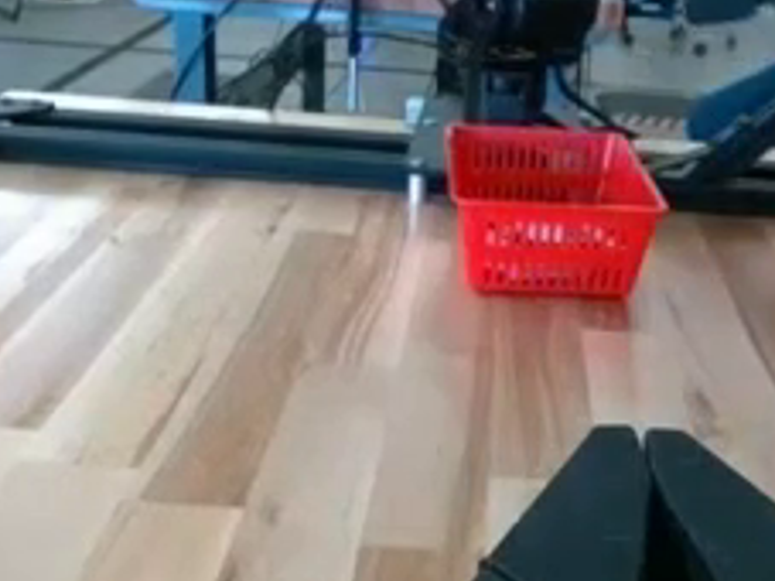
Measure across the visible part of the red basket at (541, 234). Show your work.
Actual size ≈ 11.0 cm
Edge pixels: (459, 211), (664, 211)
Size in pixels = 664 - 459 = 205 px
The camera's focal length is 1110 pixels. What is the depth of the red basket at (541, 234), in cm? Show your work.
Depth = focal length · actual size / size in pixels = 1110 · 11.0 / 205 = 59.6 cm
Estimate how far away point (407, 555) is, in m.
0.392
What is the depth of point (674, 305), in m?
0.617
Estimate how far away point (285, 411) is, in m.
0.477
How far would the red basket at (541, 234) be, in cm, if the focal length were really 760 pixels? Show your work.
Depth = focal length · actual size / size in pixels = 760 · 11.0 / 205 = 40.8 cm
